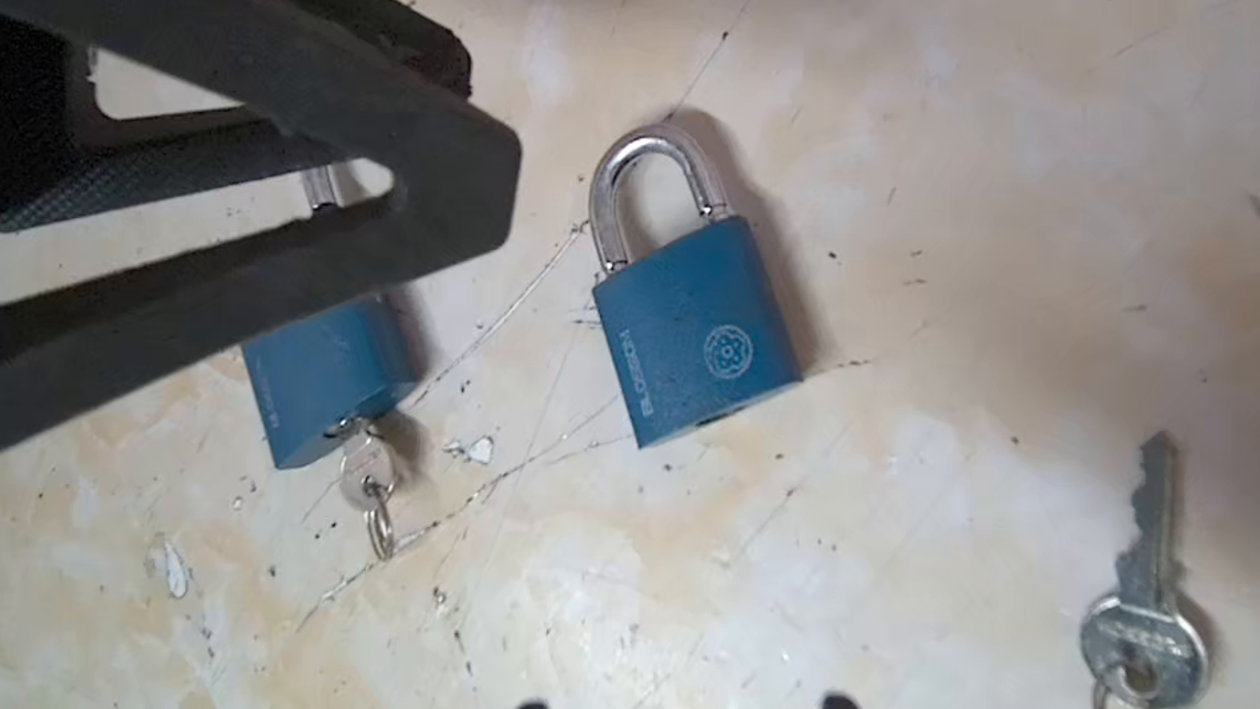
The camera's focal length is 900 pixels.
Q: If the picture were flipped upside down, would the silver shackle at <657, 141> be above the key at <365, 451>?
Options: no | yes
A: no
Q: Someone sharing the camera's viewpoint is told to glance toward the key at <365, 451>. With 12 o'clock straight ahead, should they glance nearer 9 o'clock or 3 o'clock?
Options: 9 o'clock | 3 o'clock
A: 9 o'clock
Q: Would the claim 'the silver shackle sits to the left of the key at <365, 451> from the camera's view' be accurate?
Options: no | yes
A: no
